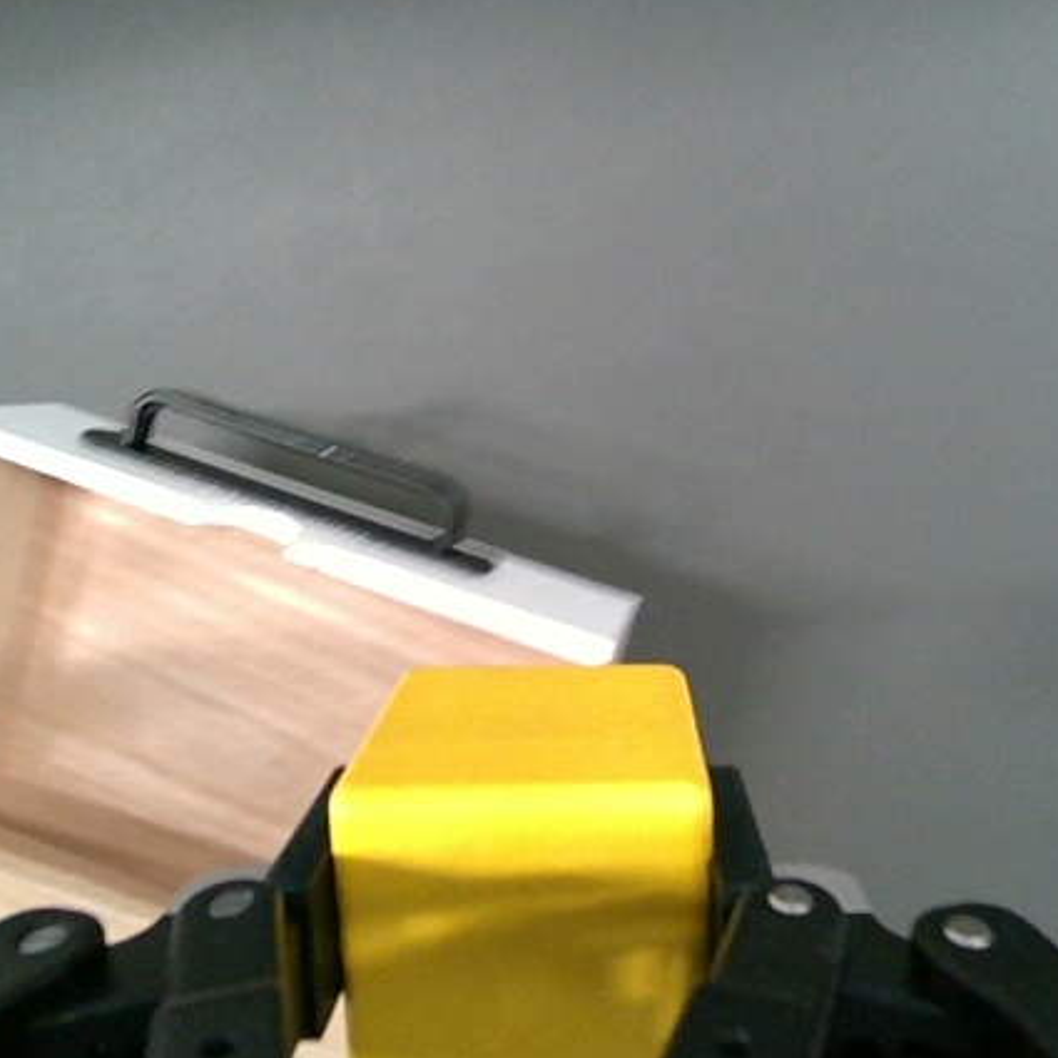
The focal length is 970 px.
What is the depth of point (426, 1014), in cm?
12.9
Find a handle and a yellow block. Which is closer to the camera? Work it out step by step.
Handle: at (242, 424), depth ≈ 43.5 cm
Yellow block: at (519, 815), depth ≈ 12.4 cm
Comparison: 12.4 < 43.5
Closer to the camera: yellow block
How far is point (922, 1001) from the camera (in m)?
0.10
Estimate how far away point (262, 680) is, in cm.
48.4
